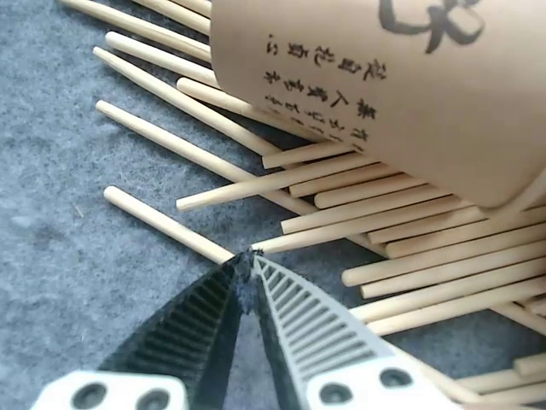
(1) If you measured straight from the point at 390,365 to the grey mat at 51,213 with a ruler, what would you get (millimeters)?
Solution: approximately 123 millimeters
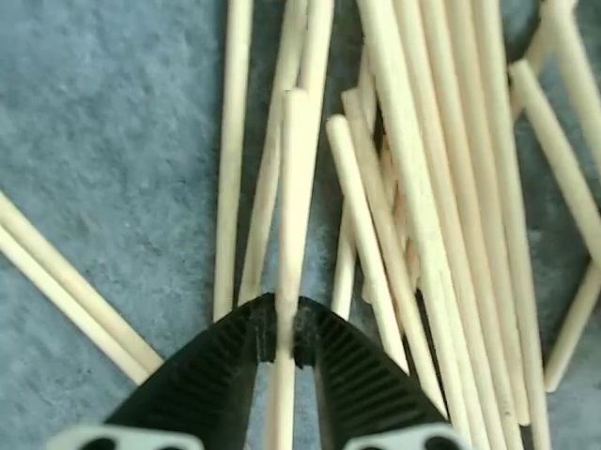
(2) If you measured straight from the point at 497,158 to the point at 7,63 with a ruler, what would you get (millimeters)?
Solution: approximately 132 millimeters
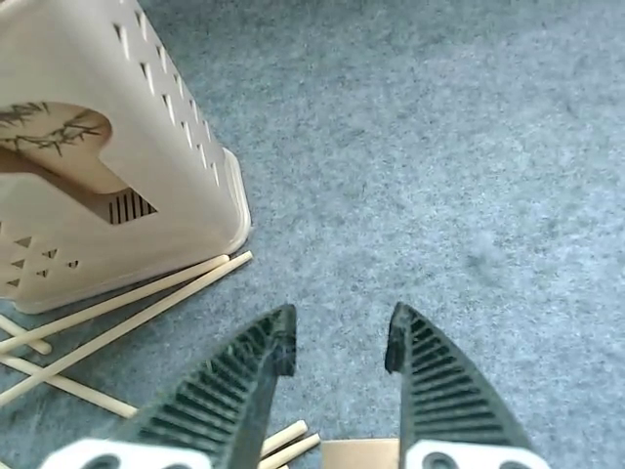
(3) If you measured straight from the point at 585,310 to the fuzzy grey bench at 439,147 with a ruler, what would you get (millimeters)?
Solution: approximately 112 millimeters
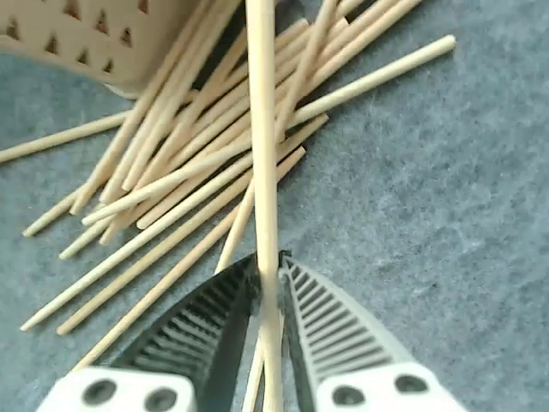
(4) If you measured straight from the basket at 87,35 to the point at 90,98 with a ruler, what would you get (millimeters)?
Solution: approximately 67 millimeters
